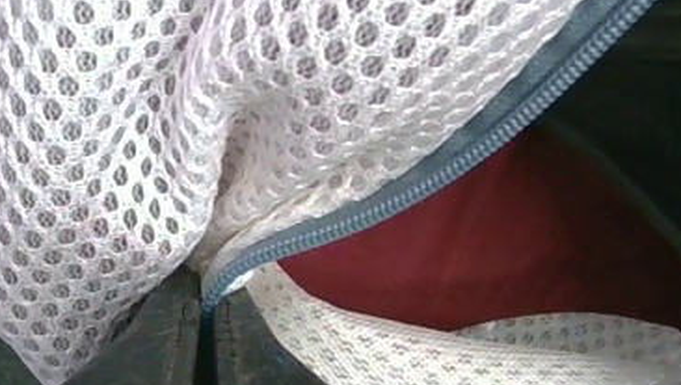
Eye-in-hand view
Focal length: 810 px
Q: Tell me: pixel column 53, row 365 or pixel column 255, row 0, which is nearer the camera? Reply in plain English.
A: The closer one is pixel column 255, row 0.
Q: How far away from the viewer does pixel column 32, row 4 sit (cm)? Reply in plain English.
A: Pixel column 32, row 4 sits about 10.1 cm away.
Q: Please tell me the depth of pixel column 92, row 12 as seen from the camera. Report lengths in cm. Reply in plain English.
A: Maybe 10.1 cm.
